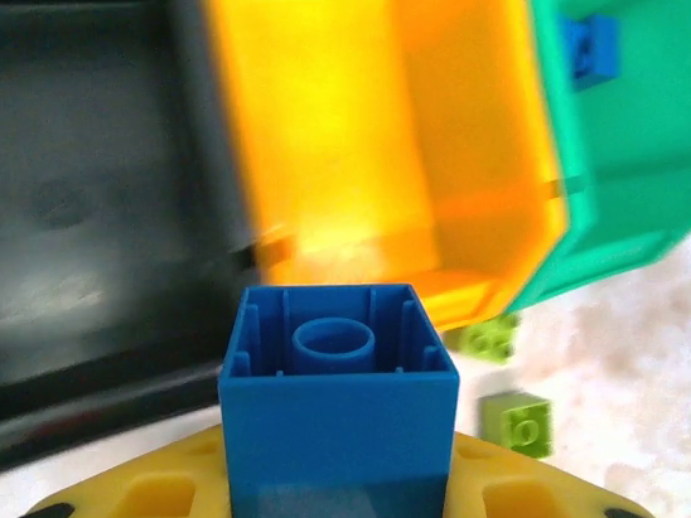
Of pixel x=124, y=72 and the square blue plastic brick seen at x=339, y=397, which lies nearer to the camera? square blue plastic brick seen at x=339, y=397
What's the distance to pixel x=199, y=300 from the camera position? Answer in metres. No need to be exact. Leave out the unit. 0.22
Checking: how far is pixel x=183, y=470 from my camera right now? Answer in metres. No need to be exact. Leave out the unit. 0.07
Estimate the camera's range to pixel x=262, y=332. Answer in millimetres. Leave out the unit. 86
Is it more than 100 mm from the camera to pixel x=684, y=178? yes
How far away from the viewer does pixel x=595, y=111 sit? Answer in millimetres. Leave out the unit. 299
